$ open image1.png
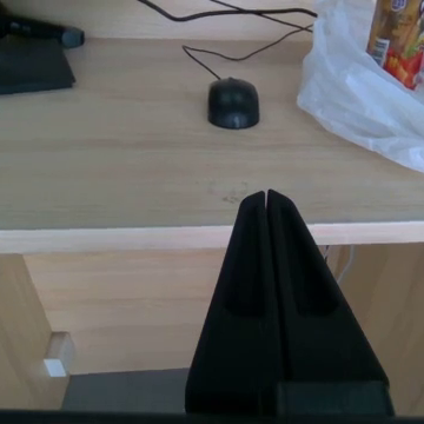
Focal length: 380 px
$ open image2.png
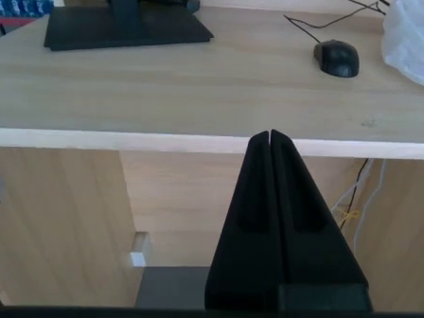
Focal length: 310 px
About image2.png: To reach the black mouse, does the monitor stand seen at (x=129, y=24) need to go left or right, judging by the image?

right

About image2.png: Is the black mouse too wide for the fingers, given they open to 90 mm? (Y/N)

N

